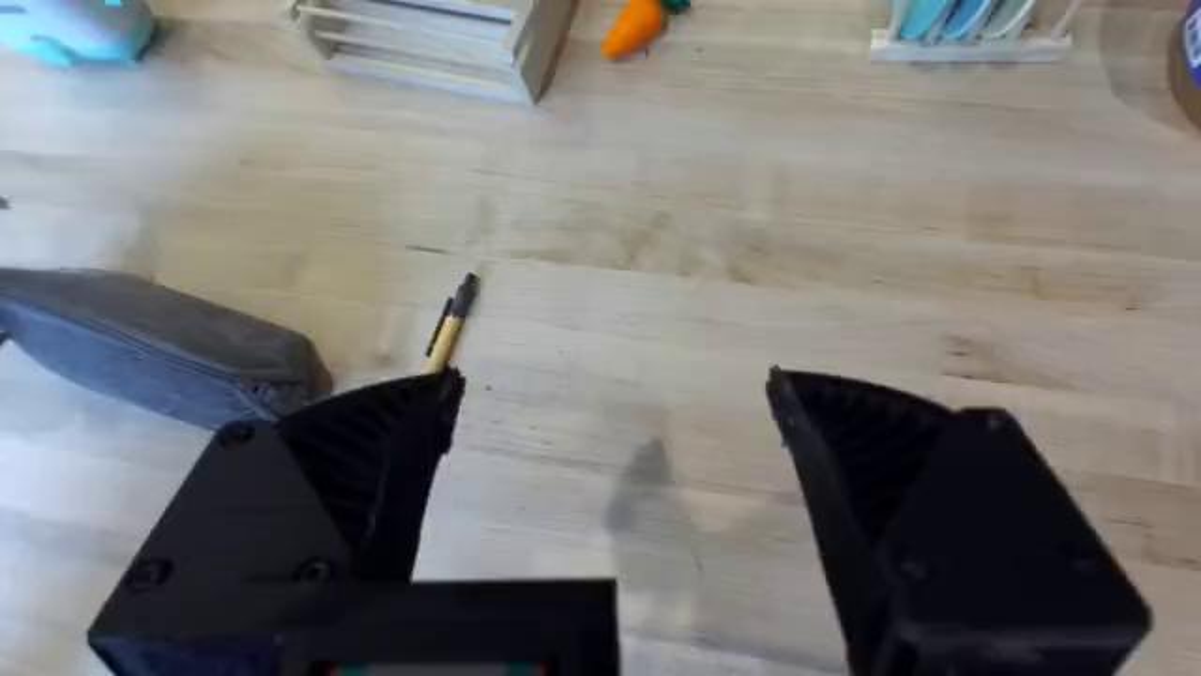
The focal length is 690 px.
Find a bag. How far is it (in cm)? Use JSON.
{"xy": [152, 348], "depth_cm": 41.4}
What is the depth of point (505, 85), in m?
0.52
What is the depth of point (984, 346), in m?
0.43
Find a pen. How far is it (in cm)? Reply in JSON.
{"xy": [451, 323], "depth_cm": 47.3}
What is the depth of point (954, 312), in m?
0.43
